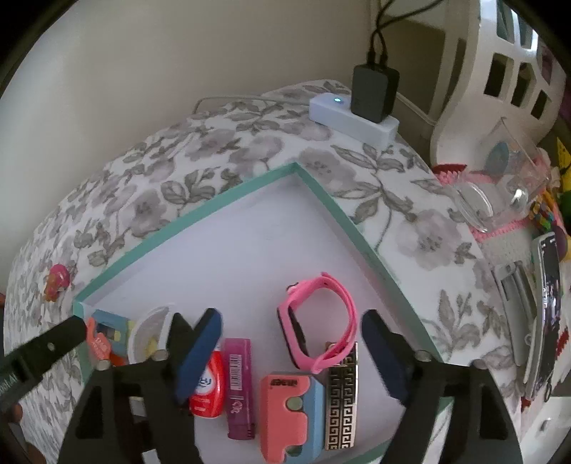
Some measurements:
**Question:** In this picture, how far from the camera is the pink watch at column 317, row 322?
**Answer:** 15.4 centimeters

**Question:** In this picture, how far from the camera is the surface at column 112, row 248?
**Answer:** 21.1 centimeters

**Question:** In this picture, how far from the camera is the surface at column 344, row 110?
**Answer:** 22.3 centimeters

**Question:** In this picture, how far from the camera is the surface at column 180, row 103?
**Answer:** 31.2 centimeters

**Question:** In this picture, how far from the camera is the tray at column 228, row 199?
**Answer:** 18.6 centimeters

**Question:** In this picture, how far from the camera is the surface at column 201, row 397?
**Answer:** 11.8 centimeters

